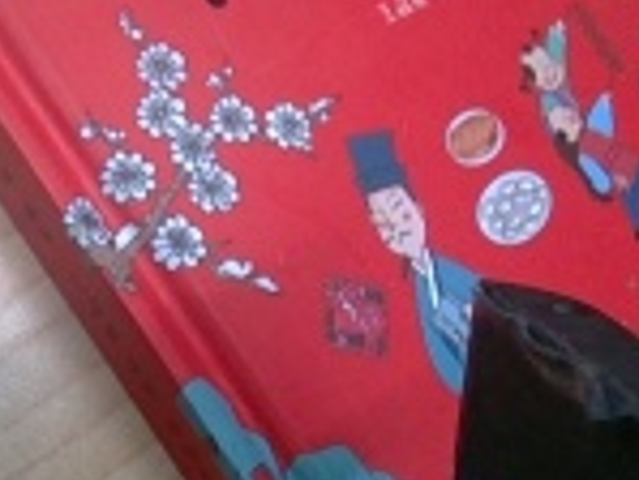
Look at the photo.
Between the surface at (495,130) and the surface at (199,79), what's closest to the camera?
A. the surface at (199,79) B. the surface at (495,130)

A

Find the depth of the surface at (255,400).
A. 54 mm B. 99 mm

B

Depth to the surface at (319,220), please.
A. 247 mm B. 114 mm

B

